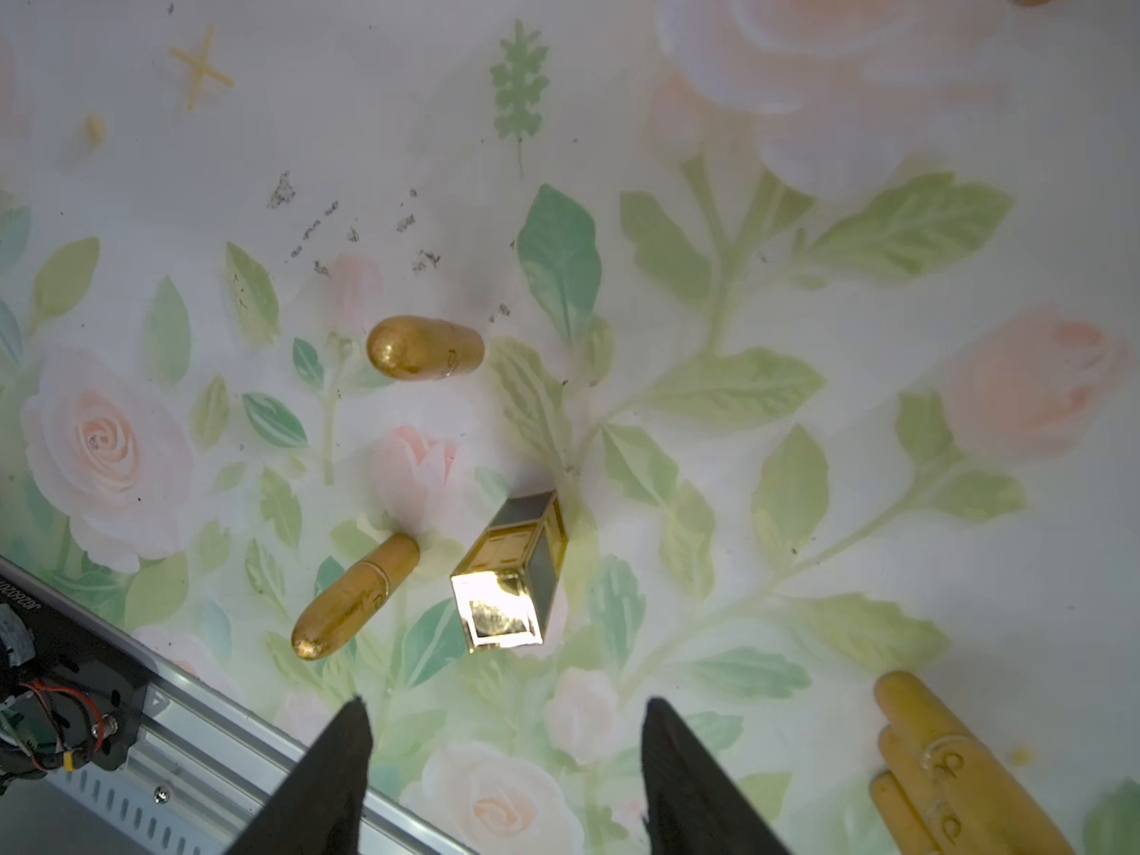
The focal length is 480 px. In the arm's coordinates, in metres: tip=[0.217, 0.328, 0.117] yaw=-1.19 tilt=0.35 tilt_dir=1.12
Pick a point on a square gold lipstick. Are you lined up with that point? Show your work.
Square gold lipstick: pixel (510, 570)
Going straight down, the gripper lands at: (542, 610)
Offset right in the image ≈ -0.009 m
Offset up in the image ≈ 0.010 m
Image right, in the arm's axes = (cos(yaw), sin(yaw)) = (cos(-1.19), sin(-1.19)) = (0.372, -0.928)
Image up, in the arm's axes = (-sin(yaw), cos(yaw)) = (0.928, 0.372)
Move = offset right × image right + offset up × image up = -0.009 × (0.372, -0.928) + 0.010 × (0.928, 0.372) = (0.006, 0.012) m
New position = tip + move = (0.217, 0.328) + (0.006, 0.012) = (0.223, 0.340) m
Length of the move = √(0.006² + 0.012²) = 0.013 m
Lined up (within 0.02 m)? 0.013 < 0.02, so yes
